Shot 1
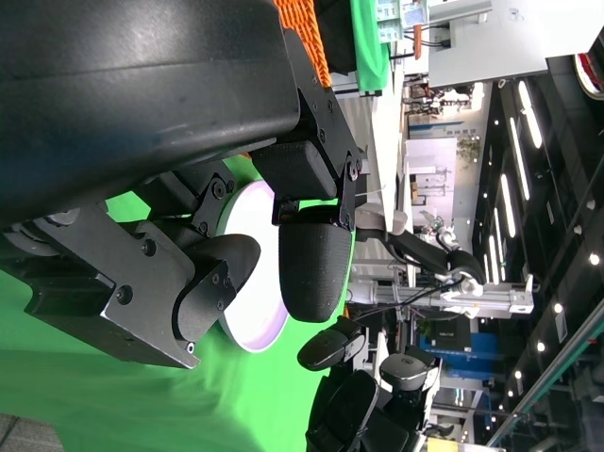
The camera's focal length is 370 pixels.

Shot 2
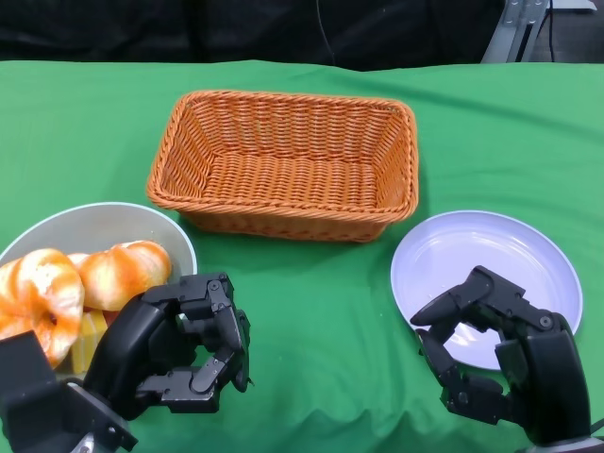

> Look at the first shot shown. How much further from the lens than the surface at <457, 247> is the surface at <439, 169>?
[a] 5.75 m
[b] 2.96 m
[b] 2.96 m
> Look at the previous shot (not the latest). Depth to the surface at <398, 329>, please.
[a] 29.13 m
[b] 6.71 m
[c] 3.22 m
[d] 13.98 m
[c] 3.22 m
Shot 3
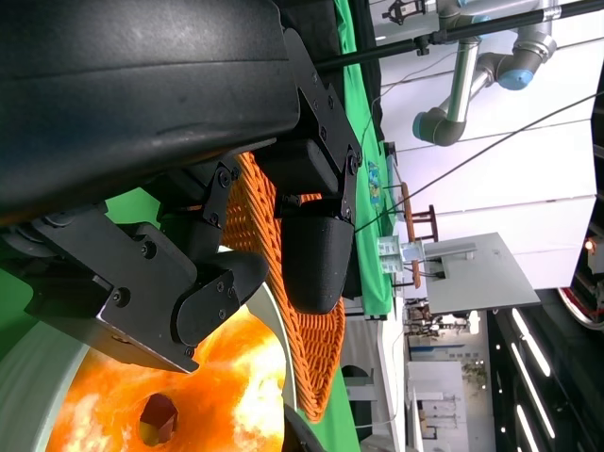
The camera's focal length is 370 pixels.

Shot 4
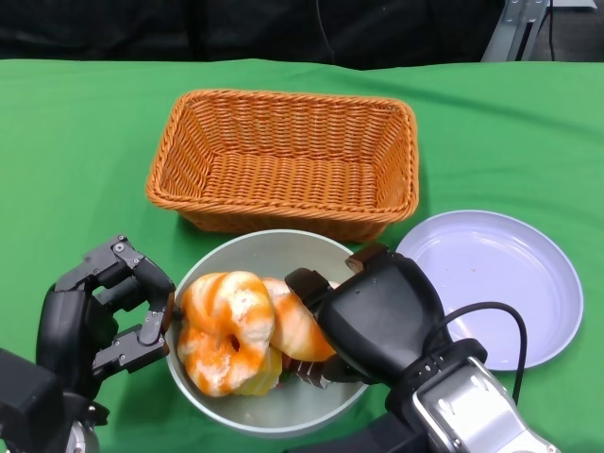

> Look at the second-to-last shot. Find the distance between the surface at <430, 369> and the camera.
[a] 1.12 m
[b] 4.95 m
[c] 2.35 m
[b] 4.95 m
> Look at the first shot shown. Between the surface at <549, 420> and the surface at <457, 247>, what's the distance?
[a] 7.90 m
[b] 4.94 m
[b] 4.94 m
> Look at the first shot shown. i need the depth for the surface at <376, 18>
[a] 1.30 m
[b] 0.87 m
[b] 0.87 m
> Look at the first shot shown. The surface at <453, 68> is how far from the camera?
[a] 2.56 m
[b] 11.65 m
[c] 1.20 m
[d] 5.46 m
[c] 1.20 m
